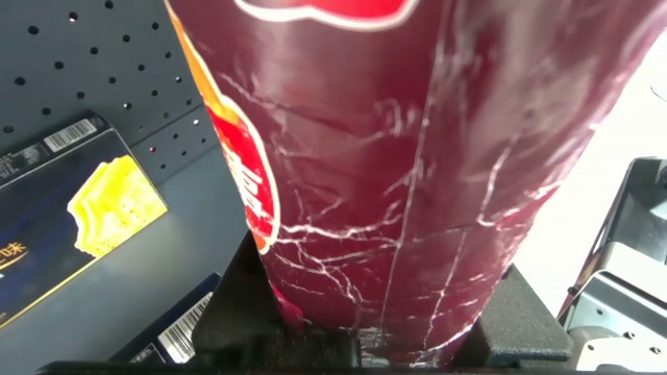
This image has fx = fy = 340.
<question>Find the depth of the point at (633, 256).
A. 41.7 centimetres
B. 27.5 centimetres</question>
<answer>A</answer>
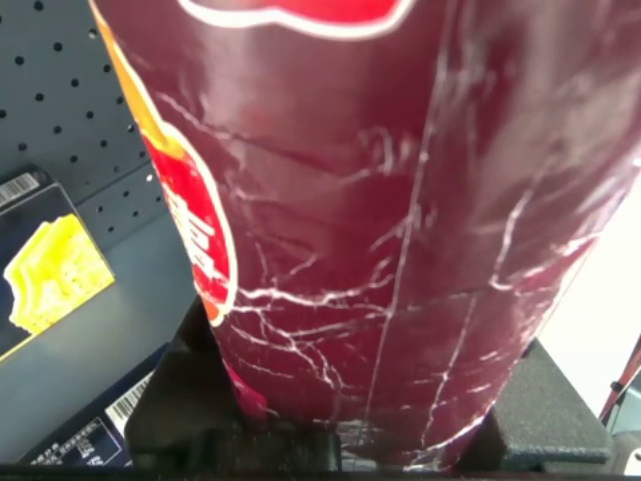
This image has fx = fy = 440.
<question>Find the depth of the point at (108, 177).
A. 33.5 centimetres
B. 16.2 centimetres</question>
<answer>A</answer>
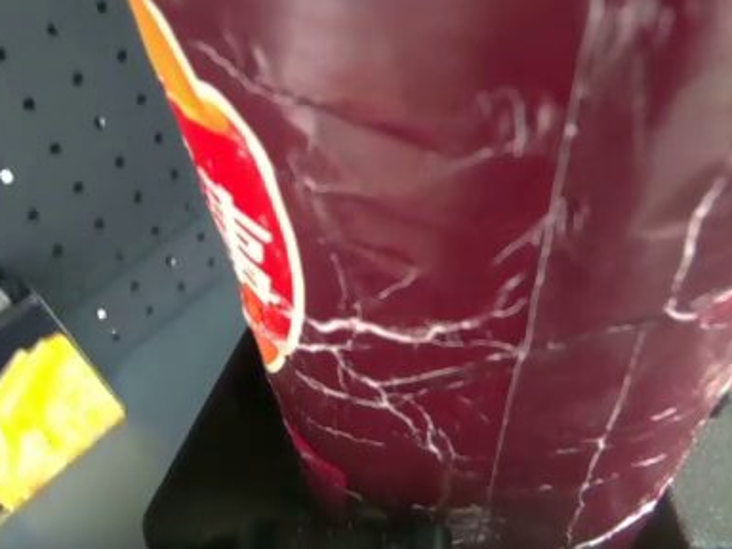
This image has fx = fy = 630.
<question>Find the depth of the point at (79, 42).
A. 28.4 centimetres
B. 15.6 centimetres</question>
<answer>A</answer>
